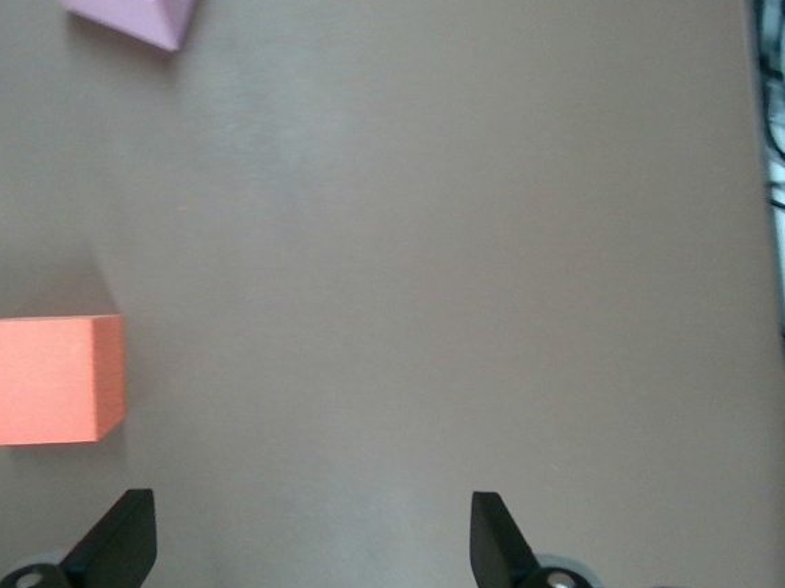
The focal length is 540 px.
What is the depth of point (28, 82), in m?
0.295
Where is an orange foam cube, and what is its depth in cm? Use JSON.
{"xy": [35, 379], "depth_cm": 25.1}
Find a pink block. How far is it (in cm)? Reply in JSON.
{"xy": [152, 10], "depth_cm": 25.9}
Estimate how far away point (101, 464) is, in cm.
31.7
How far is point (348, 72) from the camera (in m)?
0.323
